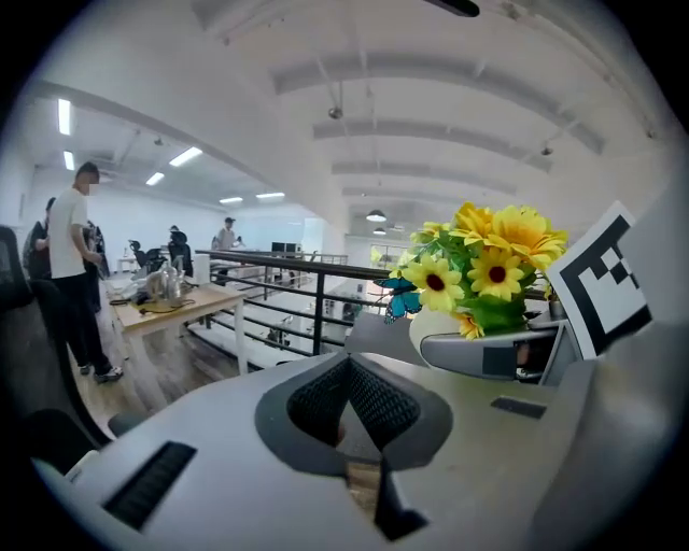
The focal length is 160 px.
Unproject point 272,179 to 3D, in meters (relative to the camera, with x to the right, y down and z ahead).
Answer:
(-1.233, -1.562, 2.343)

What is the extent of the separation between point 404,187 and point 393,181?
535mm

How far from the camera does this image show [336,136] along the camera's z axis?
3.00 metres

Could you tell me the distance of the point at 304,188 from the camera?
339.4cm

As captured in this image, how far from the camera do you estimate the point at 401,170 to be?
4153mm

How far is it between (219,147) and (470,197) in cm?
663.6

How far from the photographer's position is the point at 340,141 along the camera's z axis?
3.25 metres

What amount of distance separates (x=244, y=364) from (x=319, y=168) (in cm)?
448.1

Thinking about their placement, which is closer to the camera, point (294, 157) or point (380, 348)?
point (380, 348)

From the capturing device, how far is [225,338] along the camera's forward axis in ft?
4.83

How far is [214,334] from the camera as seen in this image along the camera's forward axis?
1489 mm

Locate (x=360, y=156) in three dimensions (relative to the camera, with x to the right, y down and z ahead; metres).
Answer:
(0.331, -3.151, 3.841)

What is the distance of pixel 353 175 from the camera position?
15.569 feet

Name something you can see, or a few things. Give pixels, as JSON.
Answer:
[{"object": "flowers", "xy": [484, 270]}]

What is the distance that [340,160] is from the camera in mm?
4140

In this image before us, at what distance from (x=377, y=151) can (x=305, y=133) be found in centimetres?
180.8

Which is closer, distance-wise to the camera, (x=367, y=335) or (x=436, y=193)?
(x=367, y=335)

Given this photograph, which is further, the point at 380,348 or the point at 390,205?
the point at 390,205
